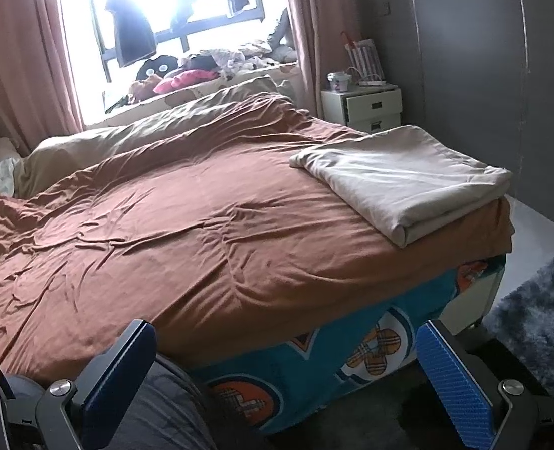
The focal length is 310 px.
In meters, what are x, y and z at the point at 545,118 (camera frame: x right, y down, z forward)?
(0.980, -0.409, 0.841)

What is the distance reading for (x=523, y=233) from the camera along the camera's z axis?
0.967m

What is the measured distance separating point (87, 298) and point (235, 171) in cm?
46.7

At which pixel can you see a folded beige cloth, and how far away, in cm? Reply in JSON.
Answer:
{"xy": [406, 186], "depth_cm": 47.3}

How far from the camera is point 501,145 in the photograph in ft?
3.654

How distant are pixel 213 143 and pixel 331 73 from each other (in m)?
1.034

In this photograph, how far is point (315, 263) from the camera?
43.0 cm

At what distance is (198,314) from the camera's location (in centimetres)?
39.0

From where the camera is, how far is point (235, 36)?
217.3 cm

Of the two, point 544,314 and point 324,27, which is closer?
point 544,314

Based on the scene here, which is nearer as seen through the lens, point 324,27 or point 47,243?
point 47,243

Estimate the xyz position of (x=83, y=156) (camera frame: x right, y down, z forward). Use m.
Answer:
(-0.800, -0.289, 1.163)

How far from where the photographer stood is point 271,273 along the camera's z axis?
427mm

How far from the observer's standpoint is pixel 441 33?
45.55 inches

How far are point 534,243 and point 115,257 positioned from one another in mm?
1272

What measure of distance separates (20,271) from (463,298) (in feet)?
3.185

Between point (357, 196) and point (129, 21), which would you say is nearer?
point (357, 196)

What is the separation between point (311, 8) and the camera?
151.4 centimetres
